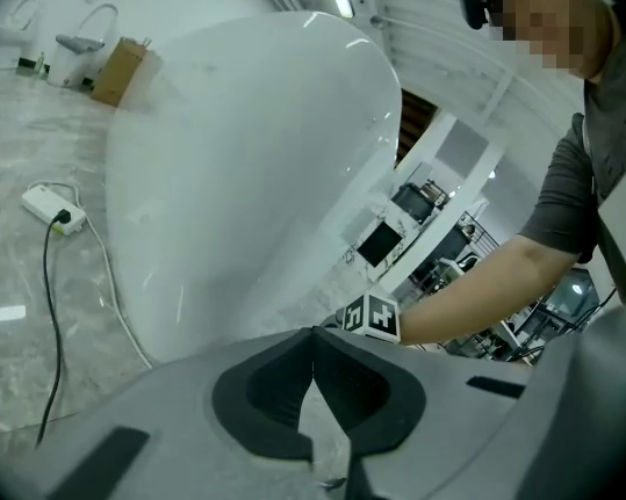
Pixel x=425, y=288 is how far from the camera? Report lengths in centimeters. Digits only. 221
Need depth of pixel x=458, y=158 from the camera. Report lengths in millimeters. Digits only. 5201
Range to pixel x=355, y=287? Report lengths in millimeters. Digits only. 1458
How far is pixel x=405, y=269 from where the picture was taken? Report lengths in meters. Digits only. 2.01
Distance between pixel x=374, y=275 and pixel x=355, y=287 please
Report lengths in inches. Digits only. 17
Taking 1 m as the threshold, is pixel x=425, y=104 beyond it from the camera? Yes
